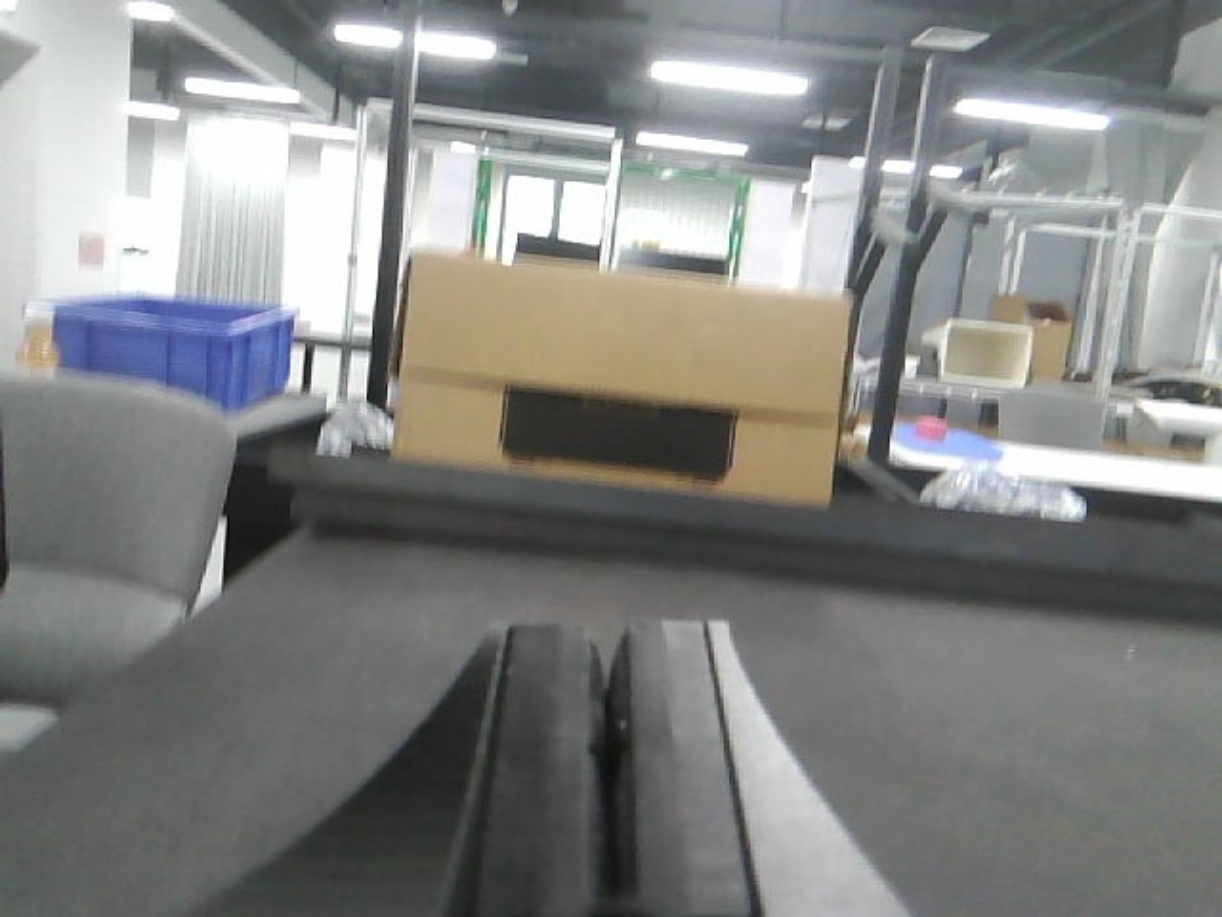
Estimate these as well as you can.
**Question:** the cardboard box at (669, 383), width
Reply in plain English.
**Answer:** The cardboard box at (669, 383) is roughly 0.21 m across.

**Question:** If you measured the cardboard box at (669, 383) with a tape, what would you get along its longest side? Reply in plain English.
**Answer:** The actual length of the cardboard box at (669, 383) is close to 0.45 m.

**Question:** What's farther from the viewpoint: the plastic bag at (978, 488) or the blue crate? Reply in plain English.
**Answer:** Of the plastic bag at (978, 488) and the blue crate, the one sitting further away is the plastic bag.

